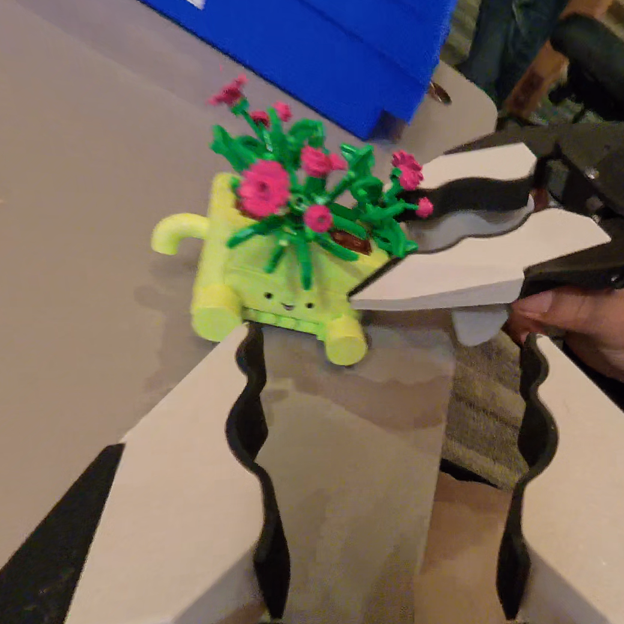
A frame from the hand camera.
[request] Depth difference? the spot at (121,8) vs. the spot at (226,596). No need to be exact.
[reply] ~25 cm
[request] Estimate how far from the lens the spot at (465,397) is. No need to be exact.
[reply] ~116 cm
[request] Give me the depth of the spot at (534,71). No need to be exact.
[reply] ~226 cm
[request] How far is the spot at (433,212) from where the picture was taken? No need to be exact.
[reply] ~21 cm
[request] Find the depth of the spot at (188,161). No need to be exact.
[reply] ~25 cm
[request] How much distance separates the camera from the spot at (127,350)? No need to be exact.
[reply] ~18 cm
